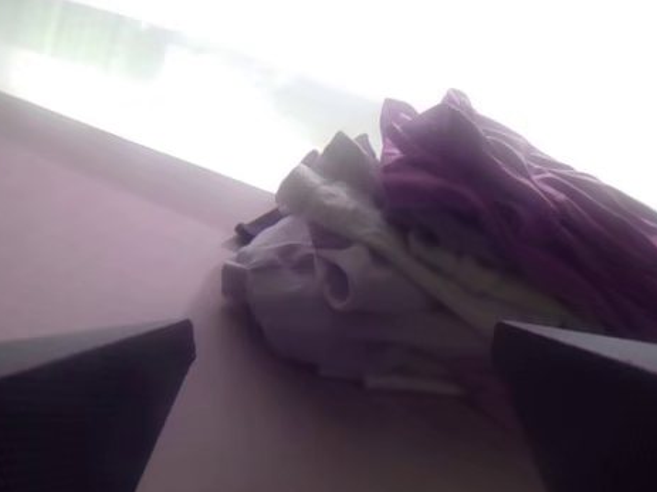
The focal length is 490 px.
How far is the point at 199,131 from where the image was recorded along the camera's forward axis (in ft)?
2.219

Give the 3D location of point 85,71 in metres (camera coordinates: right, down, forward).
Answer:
(-0.378, -0.262, 0.652)

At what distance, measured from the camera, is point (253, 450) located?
0.239m

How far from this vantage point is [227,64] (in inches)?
25.08

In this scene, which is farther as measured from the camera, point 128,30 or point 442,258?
point 128,30

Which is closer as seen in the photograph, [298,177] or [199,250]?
[298,177]

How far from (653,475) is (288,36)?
655mm

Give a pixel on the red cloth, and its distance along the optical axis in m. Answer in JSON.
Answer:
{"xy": [544, 209], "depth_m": 0.296}

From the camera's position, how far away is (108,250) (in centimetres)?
34.7

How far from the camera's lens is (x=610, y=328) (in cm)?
29.5

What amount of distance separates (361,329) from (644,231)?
232 mm

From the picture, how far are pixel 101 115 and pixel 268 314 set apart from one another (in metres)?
0.538

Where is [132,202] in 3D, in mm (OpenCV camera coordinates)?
(-181, -38, 425)

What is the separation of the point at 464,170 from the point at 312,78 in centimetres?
39.3

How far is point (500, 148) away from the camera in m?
0.320

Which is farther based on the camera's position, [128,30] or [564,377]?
[128,30]

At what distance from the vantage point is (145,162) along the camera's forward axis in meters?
0.511

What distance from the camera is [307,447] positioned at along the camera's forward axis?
0.254 metres
